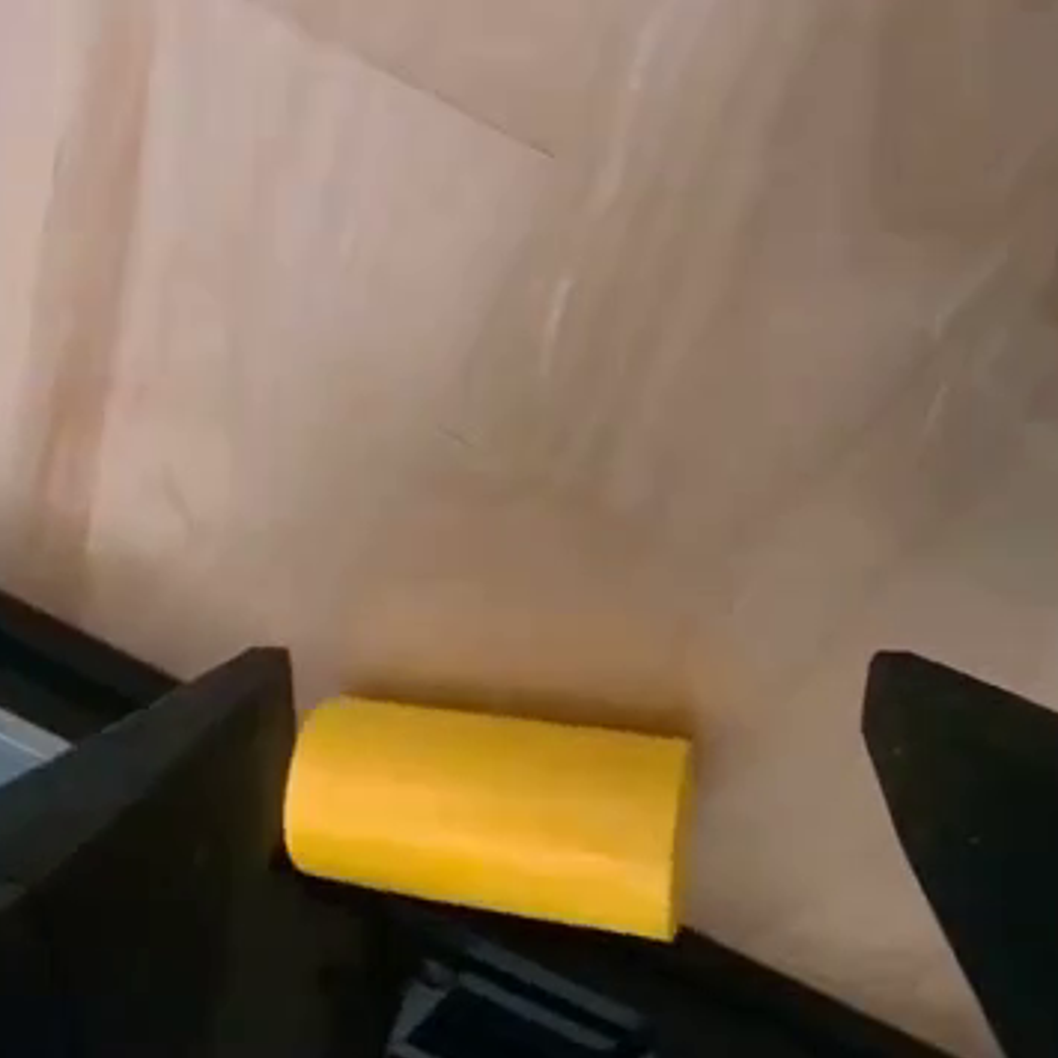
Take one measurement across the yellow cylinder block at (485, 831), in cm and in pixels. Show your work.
Actual span: about 3.0 cm
Endpoints: (475, 907), (502, 712)
Span in the image = sqrt((502 - 475)^2 + (907 - 712)^2) = 197 px
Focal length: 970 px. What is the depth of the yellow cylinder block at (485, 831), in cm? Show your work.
Depth = focal length * actual span / span in the image = 970 * 3.0 / 197 = 14.8 cm
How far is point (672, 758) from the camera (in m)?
0.141
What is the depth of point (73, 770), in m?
0.076
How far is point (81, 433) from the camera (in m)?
0.153
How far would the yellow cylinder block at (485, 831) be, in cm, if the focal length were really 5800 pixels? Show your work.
Depth = focal length * actual span / span in the image = 5800 * 3.0 / 197 = 88.3 cm
